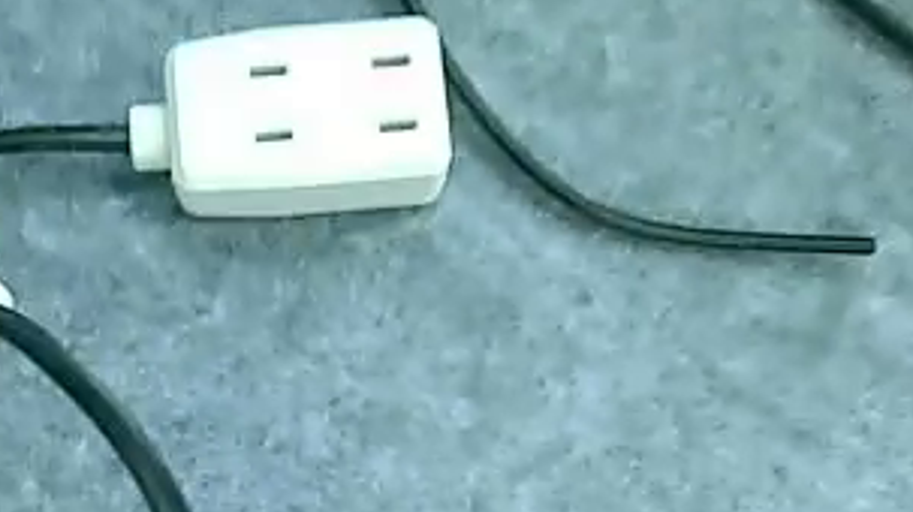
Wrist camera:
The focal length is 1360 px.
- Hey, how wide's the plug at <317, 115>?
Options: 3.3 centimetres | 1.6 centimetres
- 3.3 centimetres
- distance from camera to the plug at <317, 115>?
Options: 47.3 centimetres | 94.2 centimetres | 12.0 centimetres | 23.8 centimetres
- 23.8 centimetres
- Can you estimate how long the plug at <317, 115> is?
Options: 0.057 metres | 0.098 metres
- 0.057 metres
